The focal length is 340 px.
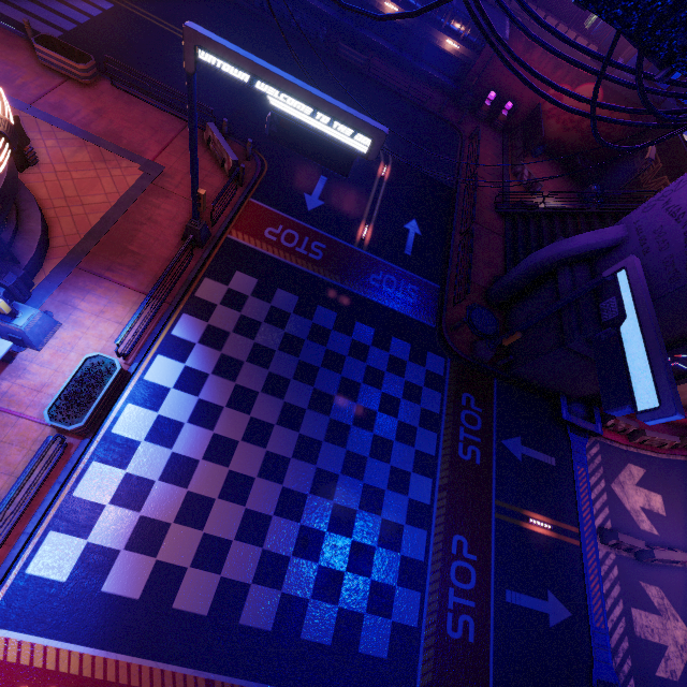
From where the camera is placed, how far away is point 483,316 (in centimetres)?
1773

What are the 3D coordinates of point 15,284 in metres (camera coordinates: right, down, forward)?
(-9.85, -1.76, 10.31)

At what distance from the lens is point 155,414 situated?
36.0ft

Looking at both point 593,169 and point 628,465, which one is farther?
point 593,169

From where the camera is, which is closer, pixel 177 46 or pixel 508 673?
pixel 508 673

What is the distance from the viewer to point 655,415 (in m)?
8.29

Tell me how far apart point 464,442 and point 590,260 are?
9.66 m

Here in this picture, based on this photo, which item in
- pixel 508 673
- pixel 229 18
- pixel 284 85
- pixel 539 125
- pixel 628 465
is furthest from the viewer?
pixel 539 125

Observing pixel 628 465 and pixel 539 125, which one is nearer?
pixel 628 465

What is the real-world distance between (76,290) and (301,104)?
9.46 meters

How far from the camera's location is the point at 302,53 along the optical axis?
76.8 feet

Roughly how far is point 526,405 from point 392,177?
48.7 feet

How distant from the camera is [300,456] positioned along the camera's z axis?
1192 cm

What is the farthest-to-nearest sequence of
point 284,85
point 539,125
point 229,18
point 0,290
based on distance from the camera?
point 539,125 > point 229,18 > point 0,290 > point 284,85

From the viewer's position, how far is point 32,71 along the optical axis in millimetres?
14898

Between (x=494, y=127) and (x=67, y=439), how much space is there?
111 ft

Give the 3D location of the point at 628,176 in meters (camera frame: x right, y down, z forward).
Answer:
(21.74, -12.73, 26.20)

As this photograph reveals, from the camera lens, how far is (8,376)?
32.6 feet

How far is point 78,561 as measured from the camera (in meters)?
8.91

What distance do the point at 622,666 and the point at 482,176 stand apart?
2617 cm

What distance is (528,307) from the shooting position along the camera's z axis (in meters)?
17.0

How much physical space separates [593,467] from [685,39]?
16.0 metres

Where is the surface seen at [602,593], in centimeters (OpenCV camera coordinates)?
(1019, 981, 1351)
